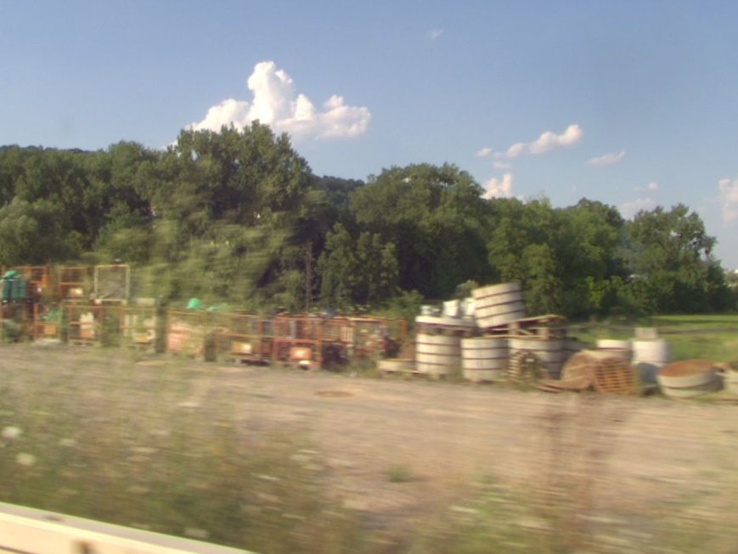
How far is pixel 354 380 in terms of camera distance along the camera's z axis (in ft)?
45.6

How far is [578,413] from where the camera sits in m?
10.8

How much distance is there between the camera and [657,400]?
1253cm

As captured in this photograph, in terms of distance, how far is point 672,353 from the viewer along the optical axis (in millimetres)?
14049

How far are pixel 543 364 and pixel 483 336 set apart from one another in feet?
8.97

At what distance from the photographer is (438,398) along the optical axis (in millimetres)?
11834

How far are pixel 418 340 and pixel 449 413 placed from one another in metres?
5.88

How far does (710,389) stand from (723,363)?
2.90 m

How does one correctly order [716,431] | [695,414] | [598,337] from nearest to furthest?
1. [716,431]
2. [695,414]
3. [598,337]

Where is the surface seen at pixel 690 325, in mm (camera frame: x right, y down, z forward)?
(5938, 866, 16647)

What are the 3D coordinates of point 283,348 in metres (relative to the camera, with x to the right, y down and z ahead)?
(-1.68, 1.34, 16.04)

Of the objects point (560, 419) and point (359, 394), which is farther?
point (359, 394)

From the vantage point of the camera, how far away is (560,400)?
1209 cm

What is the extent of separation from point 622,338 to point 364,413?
8.28 metres

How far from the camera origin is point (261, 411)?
1011cm

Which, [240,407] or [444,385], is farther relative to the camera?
[444,385]

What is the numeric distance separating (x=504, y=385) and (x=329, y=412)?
4312mm

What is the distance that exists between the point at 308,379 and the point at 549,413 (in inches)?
171

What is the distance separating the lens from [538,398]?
39.9 feet

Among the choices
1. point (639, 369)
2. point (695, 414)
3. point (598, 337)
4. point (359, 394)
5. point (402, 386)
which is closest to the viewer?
point (695, 414)

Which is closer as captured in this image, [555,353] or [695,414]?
[695,414]

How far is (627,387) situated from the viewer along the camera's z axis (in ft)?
42.6

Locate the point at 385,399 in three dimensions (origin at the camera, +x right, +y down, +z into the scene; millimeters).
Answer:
(199, 1626, 11680)
